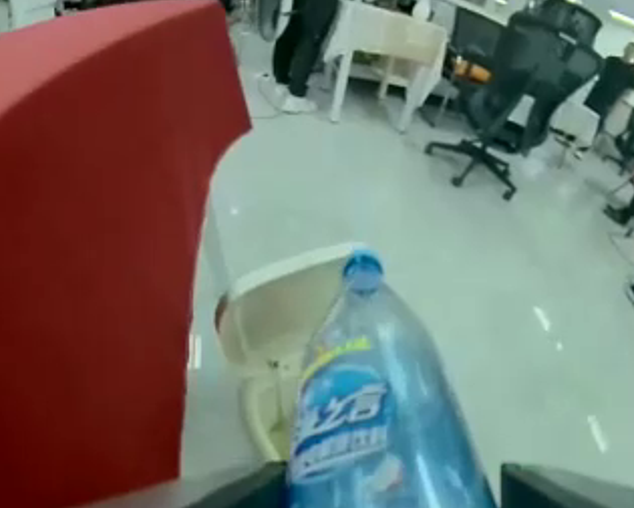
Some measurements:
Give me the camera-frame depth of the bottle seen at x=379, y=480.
The depth of the bottle seen at x=379, y=480 is 5.3 centimeters.
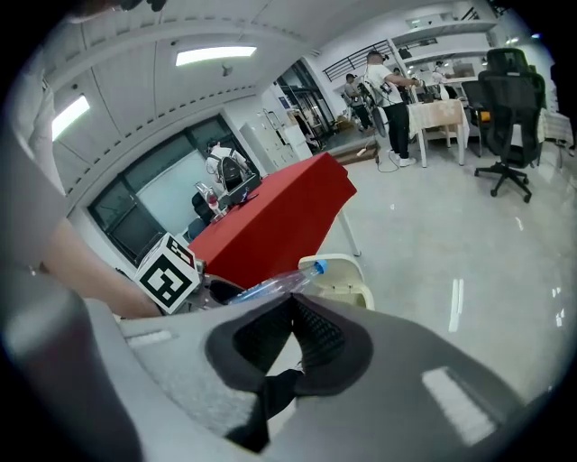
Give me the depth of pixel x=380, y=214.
The depth of pixel x=380, y=214 is 115.8 centimeters.
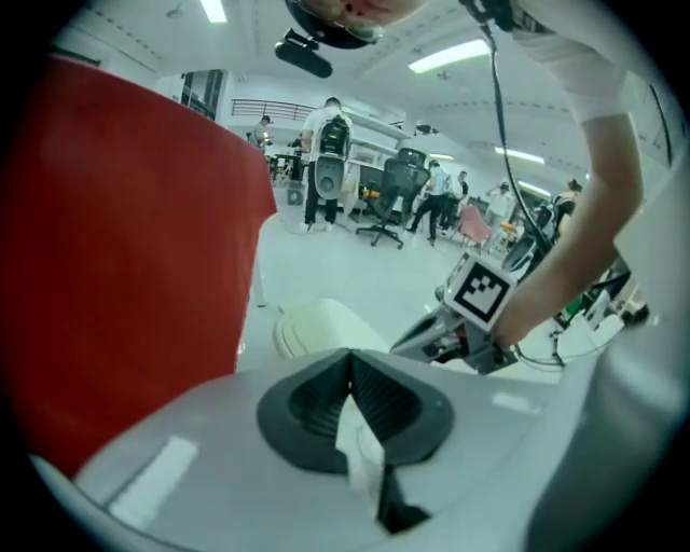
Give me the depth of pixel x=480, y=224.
The depth of pixel x=480, y=224 is 264.4 centimeters.
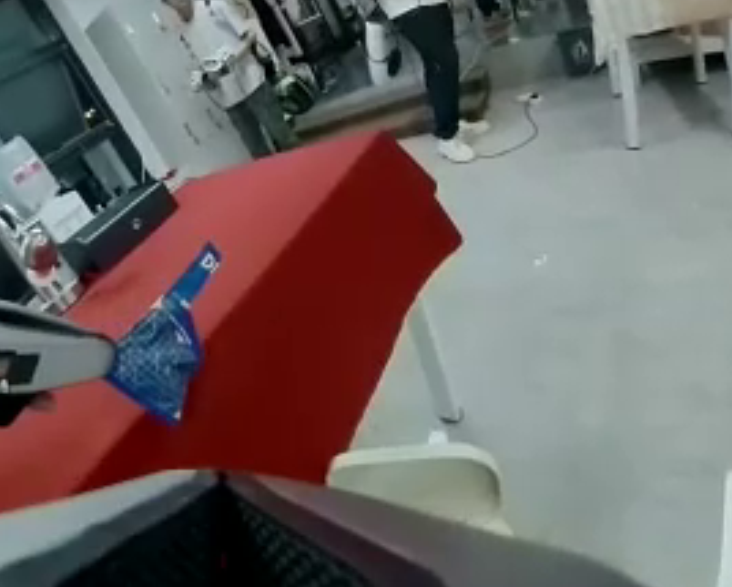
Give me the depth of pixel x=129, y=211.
The depth of pixel x=129, y=211 is 71.8 centimeters.
